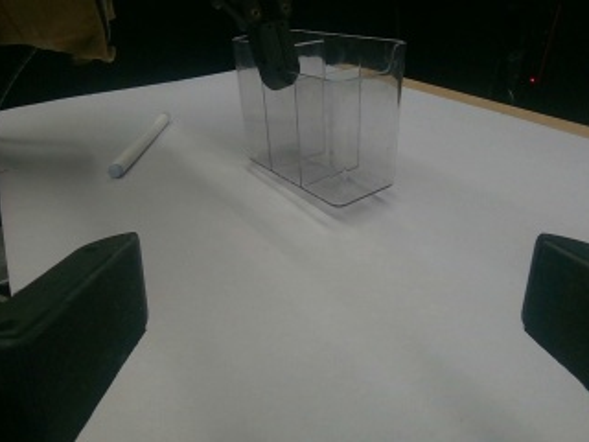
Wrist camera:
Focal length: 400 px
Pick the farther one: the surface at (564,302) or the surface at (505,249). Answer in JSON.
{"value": "surface at (505,249)"}
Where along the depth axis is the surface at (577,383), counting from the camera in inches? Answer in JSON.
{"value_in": 7.1}
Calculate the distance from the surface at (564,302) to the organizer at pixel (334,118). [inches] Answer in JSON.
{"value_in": 7.4}
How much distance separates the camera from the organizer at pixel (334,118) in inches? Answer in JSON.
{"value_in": 9.8}
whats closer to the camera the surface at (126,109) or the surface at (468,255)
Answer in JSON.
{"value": "surface at (468,255)"}
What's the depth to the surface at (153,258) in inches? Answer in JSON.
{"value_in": 10.1}
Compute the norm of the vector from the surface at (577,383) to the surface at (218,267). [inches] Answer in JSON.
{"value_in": 7.6}
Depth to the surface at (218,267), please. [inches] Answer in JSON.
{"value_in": 9.8}
